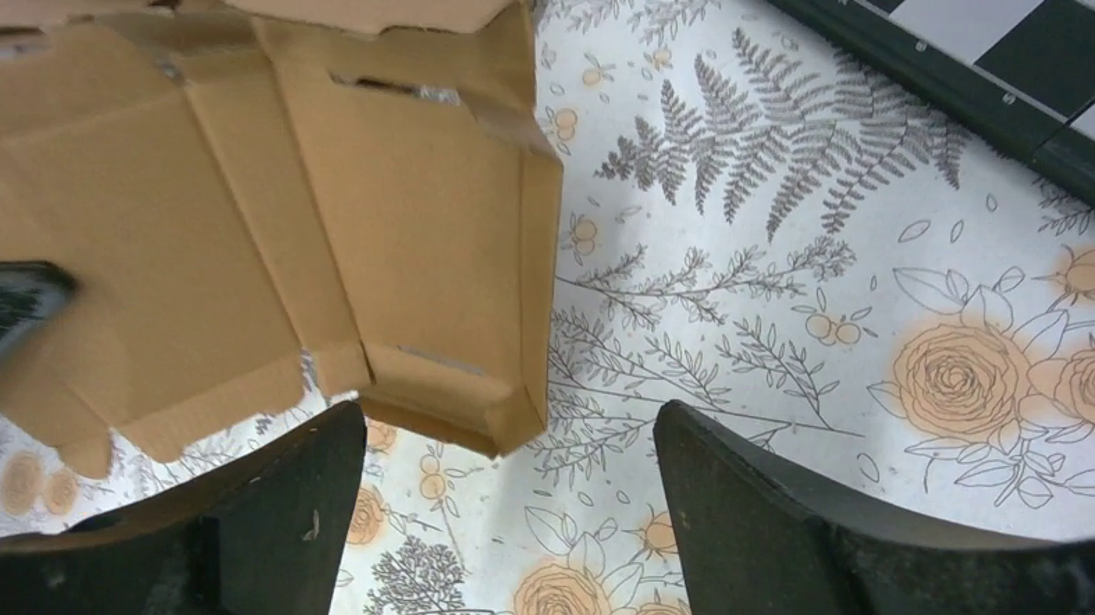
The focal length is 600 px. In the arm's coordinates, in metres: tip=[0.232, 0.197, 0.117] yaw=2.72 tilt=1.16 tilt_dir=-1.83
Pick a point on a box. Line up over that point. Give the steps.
Box: at (270, 160)
Going straight down, the gripper lands at: (612, 448)
Gap right in the picture ≈ -0.074 m
Gap up in the picture ≈ 0.081 m
Picture right, in the arm's axes = (cos(yaw), sin(yaw)) = (cos(2.72), sin(2.72)) = (-0.912, 0.409)
Picture up, in the arm's axes = (-sin(yaw), cos(yaw)) = (-0.409, -0.912)
Move = gap right × picture right + gap up × picture up = -0.074 × (-0.912, 0.409) + 0.081 × (-0.409, -0.912) = (0.034, -0.104) m
Target = tip + move = (0.232, 0.197) + (0.034, -0.104) = (0.266, 0.093) m
Length of the move = √(0.034² + (-0.104)²) = 0.109 m
Lined up to begin with (within 0.02 m)? 0.109 ≥ 0.02, so no
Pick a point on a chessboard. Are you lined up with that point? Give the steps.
Chessboard: at (991, 56)
Going straight down, the gripper lands at: (612, 448)
Gap right in the picture ≈ 0.147 m
Gap up in the picture ≈ 0.129 m
Picture right, in the arm's axes = (cos(yaw), sin(yaw)) = (cos(2.72), sin(2.72)) = (-0.912, 0.409)
Picture up, in the arm's axes = (-sin(yaw), cos(yaw)) = (-0.409, -0.912)
Move = gap right × picture right + gap up × picture up = 0.147 × (-0.912, 0.409) + 0.129 × (-0.409, -0.912) = (-0.187, -0.058) m
Target = tip + move = (0.232, 0.197) + (-0.187, -0.058) = (0.045, 0.139) m
Length of the move = √((-0.187)² + (-0.058)²) = 0.196 m
Lined up (within 0.02 m)? 0.196 ≥ 0.02, so no
